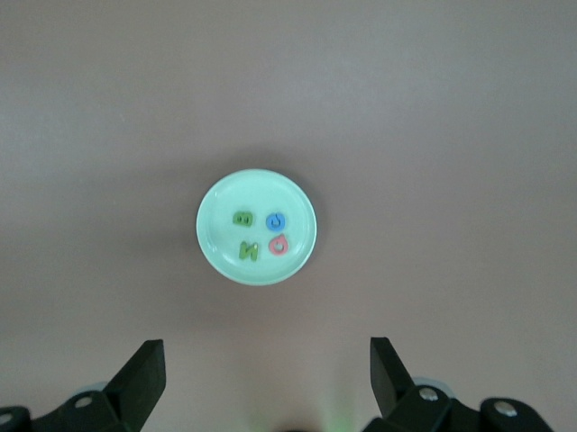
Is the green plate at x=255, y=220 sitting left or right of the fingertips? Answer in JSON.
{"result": "left"}
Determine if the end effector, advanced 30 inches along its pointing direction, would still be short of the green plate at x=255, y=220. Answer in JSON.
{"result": false}
